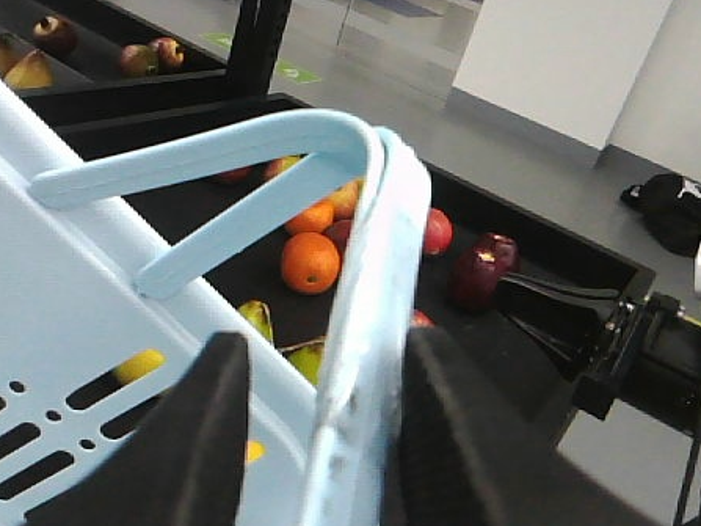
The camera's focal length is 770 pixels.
Is the spot at (294, 273) nearer the camera than the spot at (116, 101), or is it the reverse?
a. the spot at (116, 101)
b. the spot at (294, 273)
b.
Give me the depth of the spot at (24, 388).
a. 276mm
b. 156mm
a.
Taking the spot at (427, 454) as the reference, how far behind it is the spot at (66, 120) in depth?
a. 2286mm
b. 1045mm
b.
Figure out whether the spot at (512, 451) or the spot at (358, 423) is nearer the camera.
a. the spot at (512, 451)
b. the spot at (358, 423)
a.
What's the as-the-crow-flies distance from the spot at (294, 273) to the spot at (358, 423)?
a. 835mm
b. 1224mm
a.
